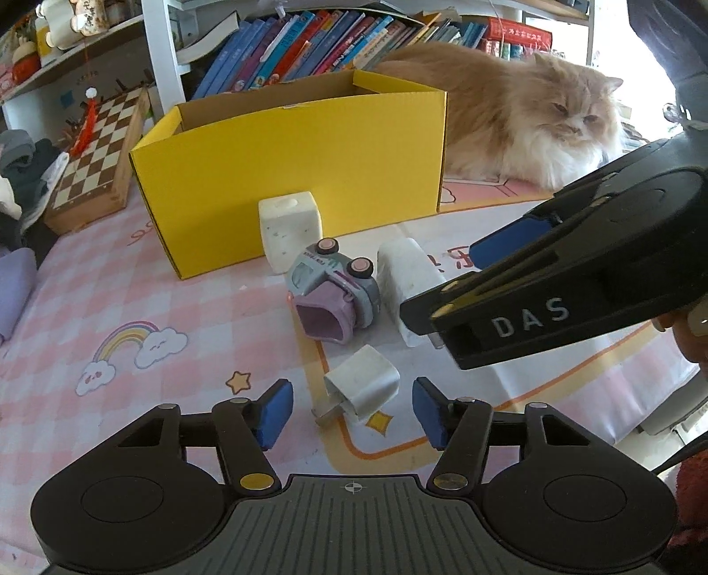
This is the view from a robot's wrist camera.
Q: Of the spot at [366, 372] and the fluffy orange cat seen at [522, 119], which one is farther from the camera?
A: The fluffy orange cat seen at [522, 119]
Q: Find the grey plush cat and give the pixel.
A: No grey plush cat in view, so I can't say.
